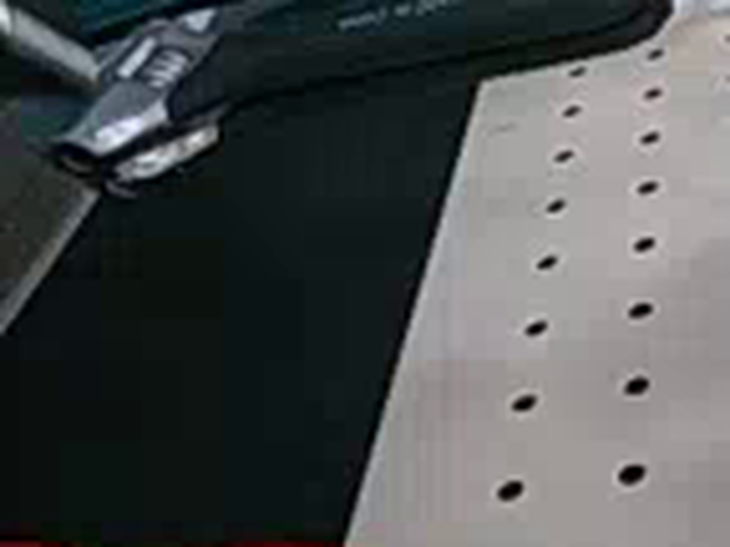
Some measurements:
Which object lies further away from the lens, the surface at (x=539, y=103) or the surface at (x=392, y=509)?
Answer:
surface at (x=539, y=103)
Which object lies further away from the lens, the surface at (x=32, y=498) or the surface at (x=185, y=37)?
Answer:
surface at (x=32, y=498)
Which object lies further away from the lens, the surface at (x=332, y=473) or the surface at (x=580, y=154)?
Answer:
surface at (x=580, y=154)
